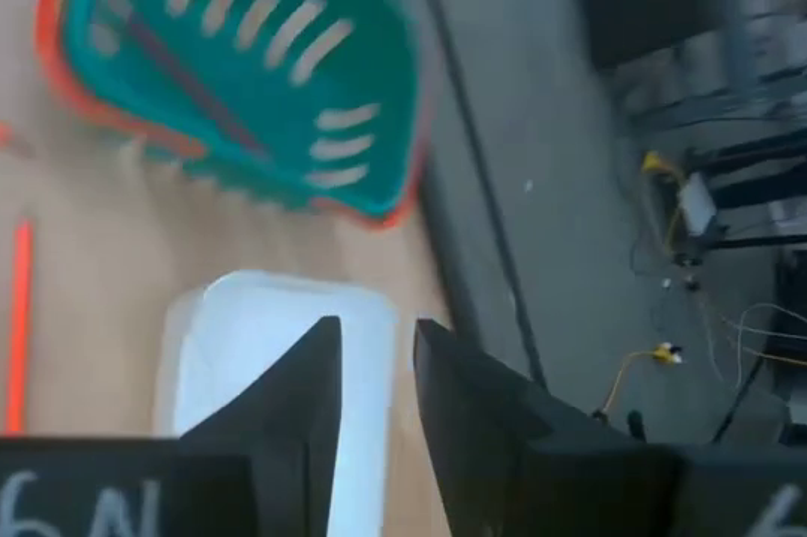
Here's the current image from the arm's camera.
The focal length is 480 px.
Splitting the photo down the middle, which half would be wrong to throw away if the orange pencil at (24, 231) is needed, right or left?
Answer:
left
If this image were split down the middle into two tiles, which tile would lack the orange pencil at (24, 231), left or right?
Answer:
right
